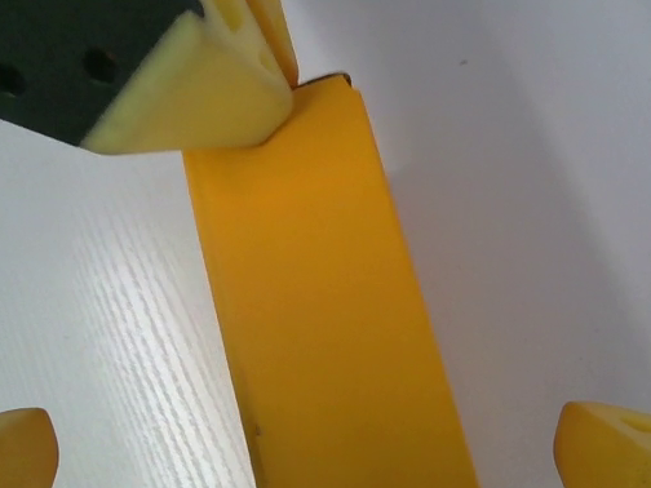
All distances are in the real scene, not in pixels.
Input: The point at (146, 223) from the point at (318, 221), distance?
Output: About 140 millimetres.
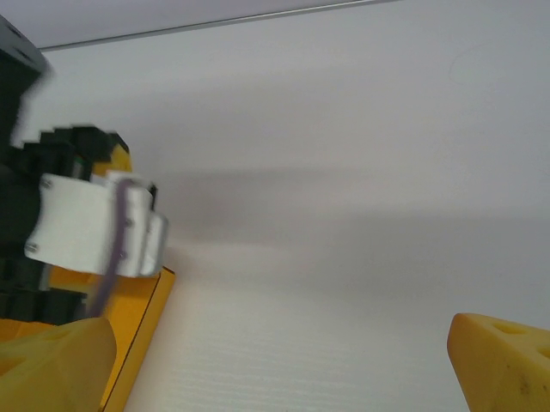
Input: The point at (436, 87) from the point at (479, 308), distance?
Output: About 249 millimetres.
